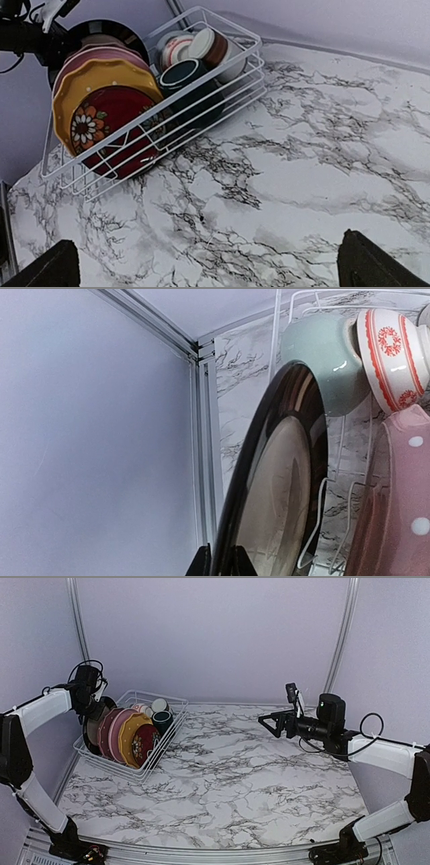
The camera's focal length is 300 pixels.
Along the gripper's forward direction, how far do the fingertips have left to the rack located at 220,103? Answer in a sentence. Along the tool axis, the rack located at 220,103 sits beyond the tool tip by 37.6 centimeters.
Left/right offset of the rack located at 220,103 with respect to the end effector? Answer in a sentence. Measured left/right from the fingertips, the rack located at 220,103 sits 2.5 centimeters right.
